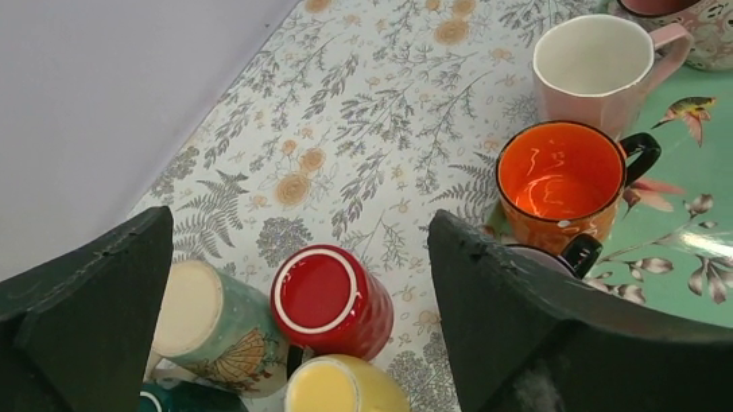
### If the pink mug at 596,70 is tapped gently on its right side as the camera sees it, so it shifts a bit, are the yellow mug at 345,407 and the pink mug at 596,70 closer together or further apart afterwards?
closer together

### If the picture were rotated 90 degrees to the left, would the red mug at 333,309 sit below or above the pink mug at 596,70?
below

